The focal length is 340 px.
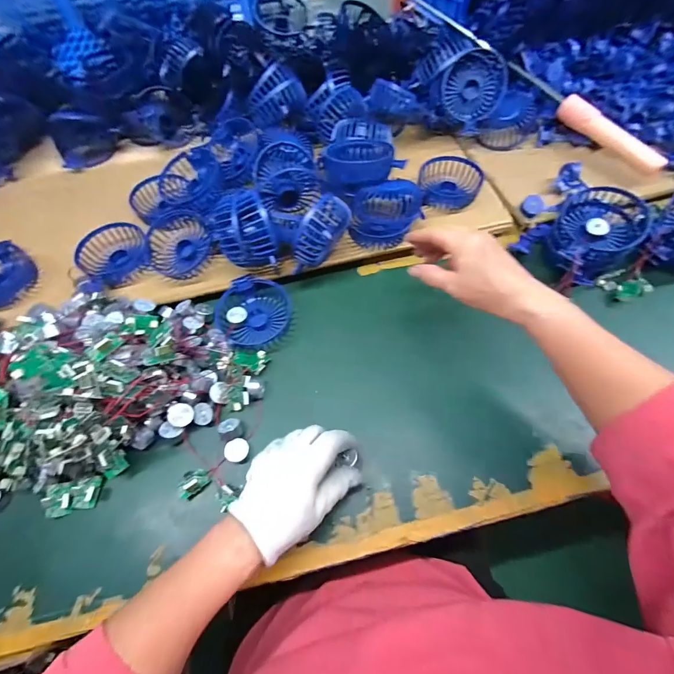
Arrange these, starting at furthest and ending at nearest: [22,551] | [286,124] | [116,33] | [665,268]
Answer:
[116,33]
[286,124]
[665,268]
[22,551]

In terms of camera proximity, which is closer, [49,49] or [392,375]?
[392,375]

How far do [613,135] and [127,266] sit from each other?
0.718 m

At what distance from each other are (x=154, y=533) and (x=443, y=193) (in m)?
0.541

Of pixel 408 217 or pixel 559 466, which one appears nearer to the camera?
pixel 559 466

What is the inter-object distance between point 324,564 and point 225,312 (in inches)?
11.38

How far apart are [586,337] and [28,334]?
527 mm

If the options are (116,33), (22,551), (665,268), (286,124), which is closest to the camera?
(22,551)

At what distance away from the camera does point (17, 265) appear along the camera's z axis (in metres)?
0.472

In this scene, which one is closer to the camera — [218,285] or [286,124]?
[218,285]

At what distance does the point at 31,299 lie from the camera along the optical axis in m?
0.435

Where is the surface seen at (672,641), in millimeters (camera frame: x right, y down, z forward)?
(178, 161, 182)

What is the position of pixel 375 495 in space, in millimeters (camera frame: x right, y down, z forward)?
(38, 155, 334)

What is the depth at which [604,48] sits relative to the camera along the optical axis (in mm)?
565

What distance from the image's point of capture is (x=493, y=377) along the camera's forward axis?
426mm

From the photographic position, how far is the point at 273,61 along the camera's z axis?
0.472 m

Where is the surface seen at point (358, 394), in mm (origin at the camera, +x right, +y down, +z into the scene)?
(32, 87, 516)

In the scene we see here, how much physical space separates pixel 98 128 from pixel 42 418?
1.770ft

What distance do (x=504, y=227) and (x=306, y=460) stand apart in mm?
415

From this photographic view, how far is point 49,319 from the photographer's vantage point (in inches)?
15.21

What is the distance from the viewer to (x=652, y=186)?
0.522m

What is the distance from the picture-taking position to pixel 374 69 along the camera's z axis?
0.622m

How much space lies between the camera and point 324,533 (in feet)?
1.059
